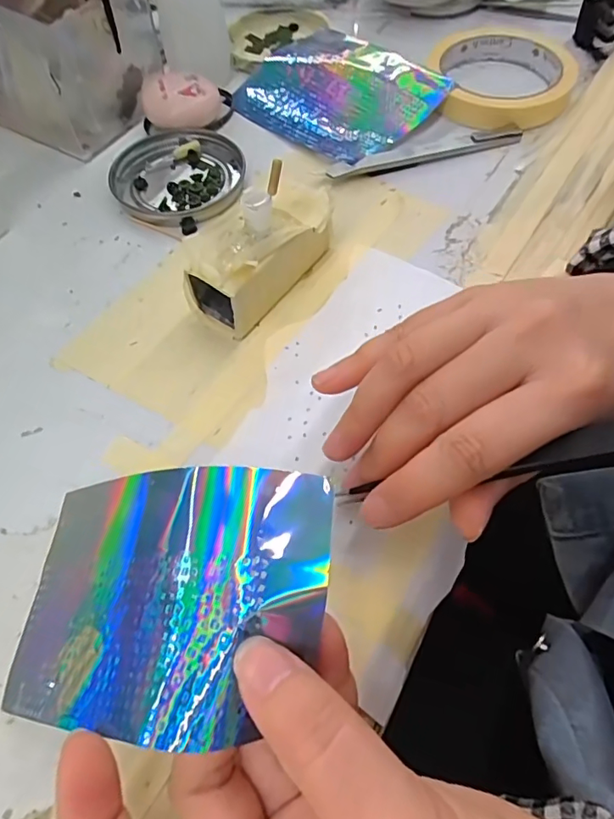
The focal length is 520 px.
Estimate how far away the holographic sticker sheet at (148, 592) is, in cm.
16.3
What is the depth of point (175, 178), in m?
0.308
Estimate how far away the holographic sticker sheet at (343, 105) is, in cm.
34.9
